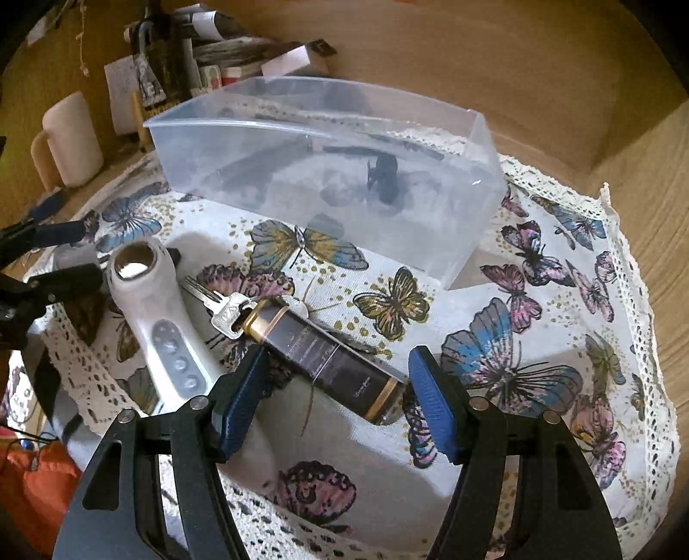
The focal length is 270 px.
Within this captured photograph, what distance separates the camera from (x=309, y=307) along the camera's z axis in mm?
142

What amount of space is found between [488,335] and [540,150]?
1.110 ft

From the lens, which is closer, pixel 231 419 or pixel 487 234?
pixel 231 419

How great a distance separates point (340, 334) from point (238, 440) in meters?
0.076

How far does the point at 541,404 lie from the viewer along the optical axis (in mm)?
99

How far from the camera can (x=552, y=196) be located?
234 mm

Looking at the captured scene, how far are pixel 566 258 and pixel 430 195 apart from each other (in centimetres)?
17.8

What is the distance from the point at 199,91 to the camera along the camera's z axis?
0.265m

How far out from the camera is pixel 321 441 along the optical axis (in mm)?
101

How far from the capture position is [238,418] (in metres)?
0.074

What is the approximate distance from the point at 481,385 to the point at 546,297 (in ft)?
0.323

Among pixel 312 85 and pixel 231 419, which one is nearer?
pixel 231 419

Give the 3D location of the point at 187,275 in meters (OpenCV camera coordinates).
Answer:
(-0.094, -0.007, 0.149)

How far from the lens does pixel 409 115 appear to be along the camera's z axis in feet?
0.713

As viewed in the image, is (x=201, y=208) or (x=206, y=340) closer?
(x=206, y=340)

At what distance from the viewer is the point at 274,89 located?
0.241 m

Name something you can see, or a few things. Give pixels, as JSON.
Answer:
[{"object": "cream mug", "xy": [68, 138]}, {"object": "clear plastic box", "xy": [327, 172]}, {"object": "wooden side wall", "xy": [637, 129]}]

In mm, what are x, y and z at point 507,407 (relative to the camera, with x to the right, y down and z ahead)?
(87, 62, 106)
